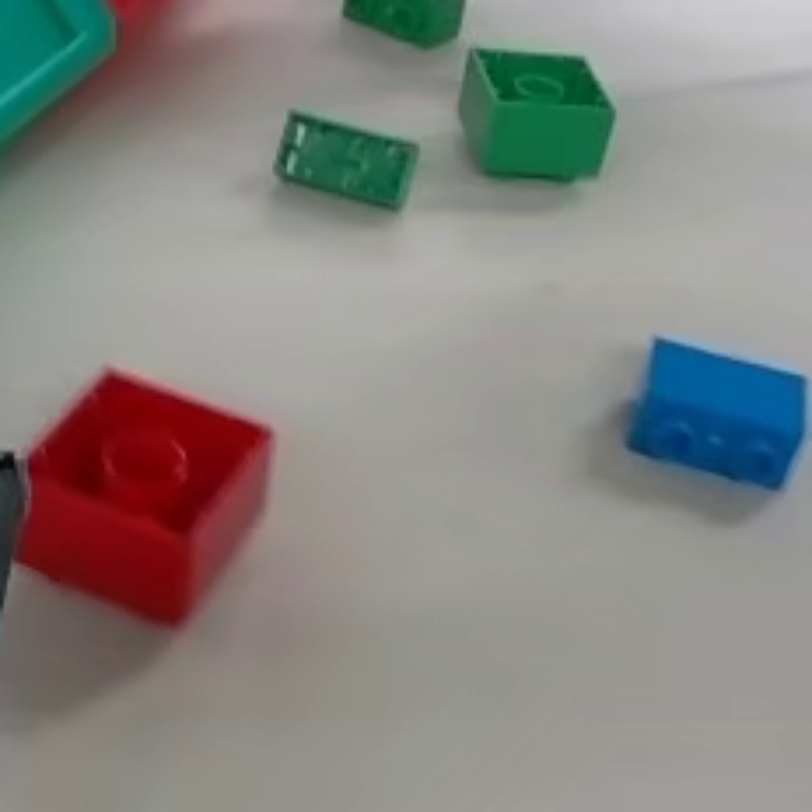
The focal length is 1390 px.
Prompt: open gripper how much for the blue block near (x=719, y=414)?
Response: 3.0 centimeters

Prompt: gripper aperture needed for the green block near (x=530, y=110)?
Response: 3.9 centimeters

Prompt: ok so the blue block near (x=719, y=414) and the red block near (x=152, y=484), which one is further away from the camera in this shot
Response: The blue block

